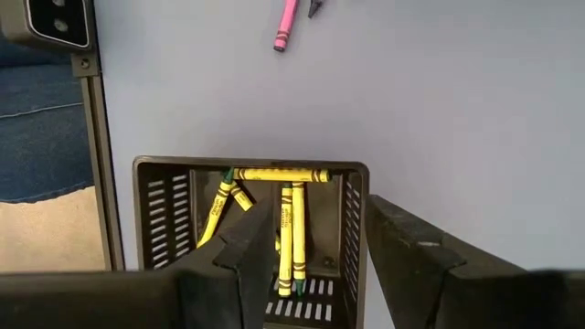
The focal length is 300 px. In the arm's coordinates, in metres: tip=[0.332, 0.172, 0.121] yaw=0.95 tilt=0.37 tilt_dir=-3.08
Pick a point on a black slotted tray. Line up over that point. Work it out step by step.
Black slotted tray: pixel (150, 215)
Spot straight below the gripper: (341, 177)
Error right in the image ≈ -0.131 m
Error up in the image ≈ -0.028 m
Image right, in the arm's axes = (cos(yaw), sin(yaw)) = (cos(0.95), sin(0.95)) = (0.582, 0.813)
Image up, in the arm's axes = (-sin(yaw), cos(yaw)) = (-0.813, 0.582)
Move = error right × image right + error up × image up = -0.131 × (0.582, 0.813) + (-0.028) × (-0.813, 0.582) = (-0.053, -0.123) m
Goal = tip + move = (0.332, 0.172) + (-0.053, -0.123) = (0.279, 0.049) m
Length of the move = √((-0.053)² + (-0.123)²) = 0.134 m
Lined up to begin with (within 0.02 m)? 0.134 ≥ 0.02, so no
